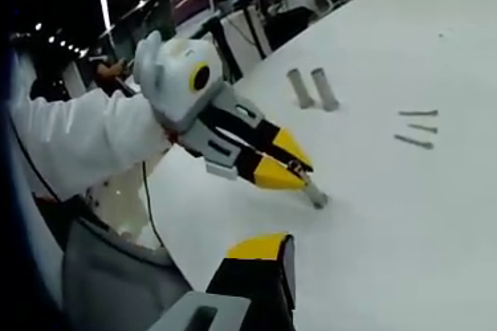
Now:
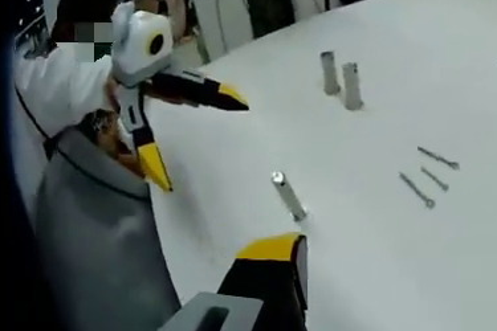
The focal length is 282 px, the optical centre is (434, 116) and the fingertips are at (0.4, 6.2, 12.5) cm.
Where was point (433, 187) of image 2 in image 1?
[424, 134]
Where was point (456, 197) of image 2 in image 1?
[447, 134]
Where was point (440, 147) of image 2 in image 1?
[417, 106]
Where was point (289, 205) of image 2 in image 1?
[309, 195]
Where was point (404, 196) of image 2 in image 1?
[403, 149]
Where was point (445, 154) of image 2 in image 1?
[423, 109]
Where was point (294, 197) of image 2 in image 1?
[313, 187]
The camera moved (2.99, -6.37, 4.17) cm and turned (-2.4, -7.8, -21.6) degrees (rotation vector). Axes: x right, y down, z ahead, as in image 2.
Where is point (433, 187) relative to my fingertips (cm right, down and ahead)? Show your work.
In image 1: (424, 134)
Lens distortion: small
Corrected for the turn = (424, 134) rotated by (2.4, 7.8, 21.6) degrees = (458, 125)
Parallax in y = 125 − 187 = -62 px
Pixels from centre = 125 − 116 = 9 px
Depth = (focal length × move down − pixels from centre × move ahead) / parallax = (282 × (-6.37) − 9 × 4.17) / (-62) = (-1796.34 − 37.53) / (-62) = -1833.87 / (-62) = 29.6 cm
Right of the camera ≈ -0.2 cm
Down from the camera ≈ 7.7 cm
Offset = (right, down, depth) − fingertips = (-0.2, 7.7, 29.6) − (0.4, 6.2, 12.5) = (-0.6, 1.5, 17.1) cm
Would closing now pinch that exact spot? no
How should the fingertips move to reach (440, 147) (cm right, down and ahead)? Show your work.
In image 1: (417, 106)
Lens distortion: small
Corrected for the turn = (417, 106) rotated by (2.4, 7.8, 21.6) degrees = (462, 96)
Parallax in y = 96 − 147 = -51 px
Pixels from centre = 96 − 116 = -20 px
Depth = (focal length × move down − pixels from centre × move ahead) / parallax = (282 × (-6.37) − (-20) × 4.17) / (-51) = (-1796.34 − (-83.4)) / (-51) = -1712.94 / (-51) = 33.6 cm
Right of the camera = (x − centre x) × depth / focal length = (440 − 434) × 33.6 / 282 = 0.7 cm
Down from the camera = (y − centre y) × depth / focal length = (147 − 116) × 33.6 / 282 = 3.7 cm
Offset = (right, down, depth) − fingertips = (0.7, 3.7, 33.6) − (0.4, 6.2, 12.5) = (0.3, -2.5, 21.1) cm
Would closing now pinch that exact spot? no
